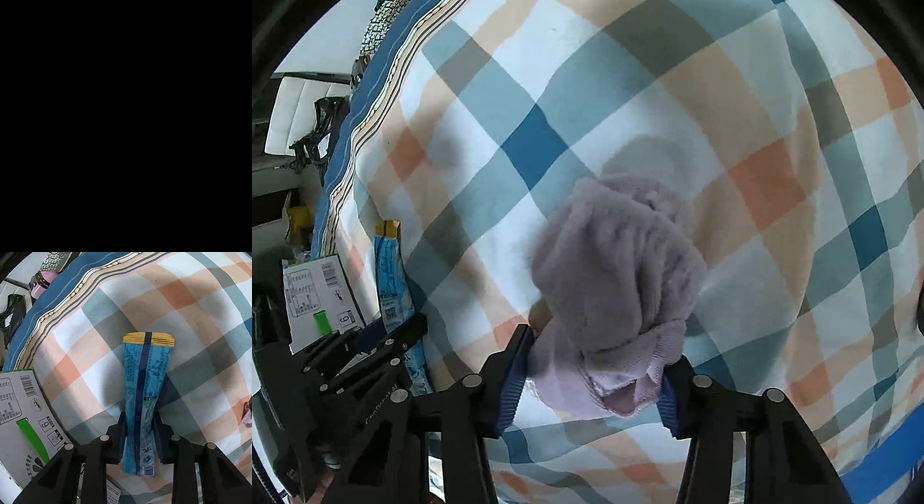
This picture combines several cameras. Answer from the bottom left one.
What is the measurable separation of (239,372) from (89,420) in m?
0.151

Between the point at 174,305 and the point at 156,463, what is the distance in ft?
0.517

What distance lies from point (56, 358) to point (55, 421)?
7.5cm

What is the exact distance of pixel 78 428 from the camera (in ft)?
0.373

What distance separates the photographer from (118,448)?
0.222 ft

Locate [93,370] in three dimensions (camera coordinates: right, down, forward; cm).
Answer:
(-2.8, -0.7, 9.9)

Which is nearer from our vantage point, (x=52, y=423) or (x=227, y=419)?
(x=227, y=419)

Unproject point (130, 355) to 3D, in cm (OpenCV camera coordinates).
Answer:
(0.3, -1.7, 8.7)

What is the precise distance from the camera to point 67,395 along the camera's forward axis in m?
0.111

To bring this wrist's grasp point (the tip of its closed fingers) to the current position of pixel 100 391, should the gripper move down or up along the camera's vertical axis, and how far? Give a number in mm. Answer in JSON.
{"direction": "up", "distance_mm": 30}

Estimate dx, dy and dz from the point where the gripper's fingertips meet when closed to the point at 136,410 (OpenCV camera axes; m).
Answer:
(-0.006, -0.015, -0.036)

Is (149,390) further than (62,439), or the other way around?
(62,439)

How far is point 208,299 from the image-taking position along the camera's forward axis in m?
0.067

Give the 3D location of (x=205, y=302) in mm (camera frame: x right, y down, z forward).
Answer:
(64, -66, 68)

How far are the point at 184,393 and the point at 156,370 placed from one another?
29 mm

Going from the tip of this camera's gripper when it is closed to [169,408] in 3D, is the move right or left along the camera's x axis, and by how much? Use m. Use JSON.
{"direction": "right", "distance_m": 0.022}

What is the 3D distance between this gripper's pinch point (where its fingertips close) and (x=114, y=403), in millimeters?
42

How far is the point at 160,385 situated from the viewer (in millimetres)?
87

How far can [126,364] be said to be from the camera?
0.291ft

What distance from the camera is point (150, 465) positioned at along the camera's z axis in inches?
3.90

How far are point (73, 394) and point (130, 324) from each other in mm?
83

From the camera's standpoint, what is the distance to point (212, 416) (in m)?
0.081

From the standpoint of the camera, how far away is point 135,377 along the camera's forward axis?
0.089 metres

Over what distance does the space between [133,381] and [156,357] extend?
2.4 cm

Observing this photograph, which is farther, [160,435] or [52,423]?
[52,423]
